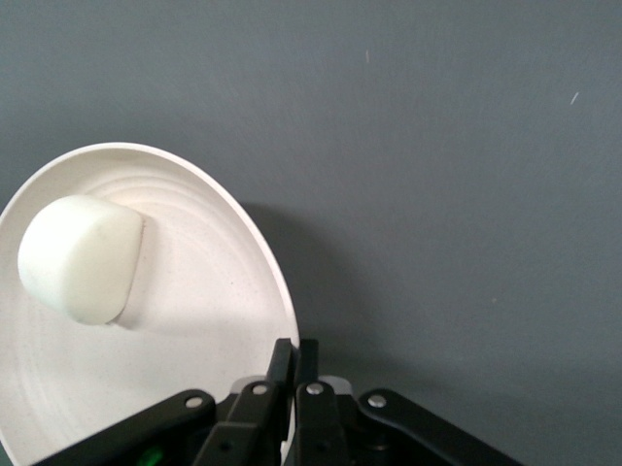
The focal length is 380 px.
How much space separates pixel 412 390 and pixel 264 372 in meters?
0.09

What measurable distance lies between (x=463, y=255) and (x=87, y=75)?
27.8cm

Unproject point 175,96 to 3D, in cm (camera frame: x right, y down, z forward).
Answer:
(-9.1, -9.1, 24.7)

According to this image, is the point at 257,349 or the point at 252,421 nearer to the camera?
the point at 252,421

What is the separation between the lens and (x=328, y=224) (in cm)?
22.3

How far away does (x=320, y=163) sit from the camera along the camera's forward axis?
0.22 metres

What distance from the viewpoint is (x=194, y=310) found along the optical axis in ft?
0.60

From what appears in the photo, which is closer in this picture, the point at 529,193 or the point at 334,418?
the point at 334,418

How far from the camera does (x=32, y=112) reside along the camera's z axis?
277 millimetres

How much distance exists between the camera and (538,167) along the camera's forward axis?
0.638ft

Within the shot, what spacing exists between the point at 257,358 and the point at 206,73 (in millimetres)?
180

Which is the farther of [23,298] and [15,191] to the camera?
[15,191]

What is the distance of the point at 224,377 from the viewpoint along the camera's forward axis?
182 mm

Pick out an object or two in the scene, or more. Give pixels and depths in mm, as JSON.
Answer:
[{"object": "plate", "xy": [205, 321], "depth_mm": 183}, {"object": "bun", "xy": [79, 256], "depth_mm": 157}]

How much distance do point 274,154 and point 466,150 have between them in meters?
0.11

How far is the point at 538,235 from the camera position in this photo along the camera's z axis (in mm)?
195

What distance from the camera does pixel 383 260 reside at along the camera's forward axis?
215 millimetres

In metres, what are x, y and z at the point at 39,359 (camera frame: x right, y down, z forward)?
(-0.148, 0.068, 0.201)
